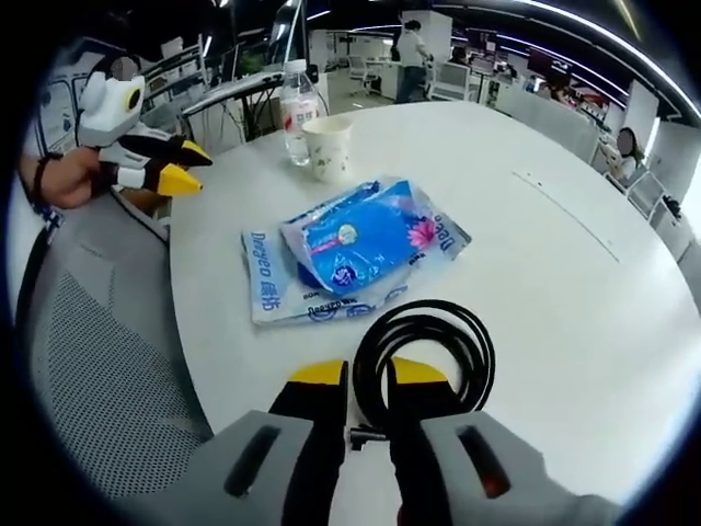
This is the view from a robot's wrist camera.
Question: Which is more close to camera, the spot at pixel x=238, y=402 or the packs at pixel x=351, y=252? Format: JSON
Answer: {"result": "spot at pixel x=238, y=402"}

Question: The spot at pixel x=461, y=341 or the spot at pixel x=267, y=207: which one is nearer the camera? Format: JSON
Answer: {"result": "spot at pixel x=461, y=341"}

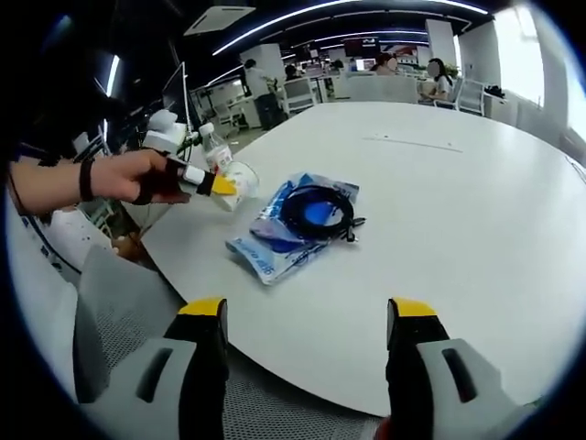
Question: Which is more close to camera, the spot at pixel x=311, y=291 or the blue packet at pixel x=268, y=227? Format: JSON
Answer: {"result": "spot at pixel x=311, y=291"}

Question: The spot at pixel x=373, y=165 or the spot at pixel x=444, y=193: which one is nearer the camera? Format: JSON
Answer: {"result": "spot at pixel x=444, y=193"}

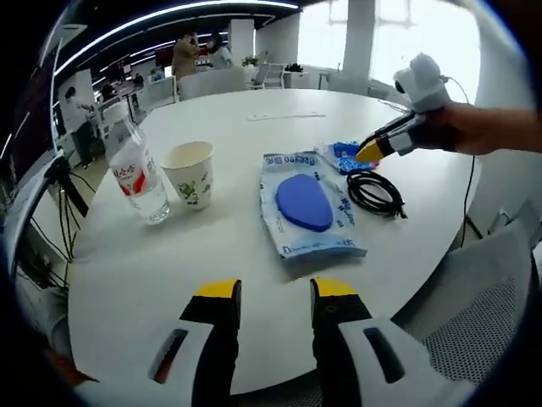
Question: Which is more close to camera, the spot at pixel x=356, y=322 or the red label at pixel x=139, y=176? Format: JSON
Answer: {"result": "spot at pixel x=356, y=322"}

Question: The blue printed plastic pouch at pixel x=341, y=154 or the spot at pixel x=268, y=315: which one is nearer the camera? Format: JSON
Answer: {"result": "spot at pixel x=268, y=315"}

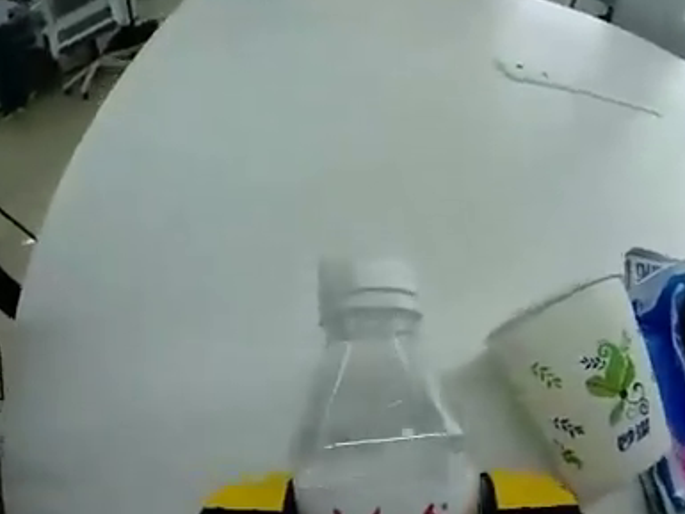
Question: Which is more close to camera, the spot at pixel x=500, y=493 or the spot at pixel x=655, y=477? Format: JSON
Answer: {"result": "spot at pixel x=500, y=493"}

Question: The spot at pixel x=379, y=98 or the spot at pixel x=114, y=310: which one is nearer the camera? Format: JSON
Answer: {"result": "spot at pixel x=114, y=310"}

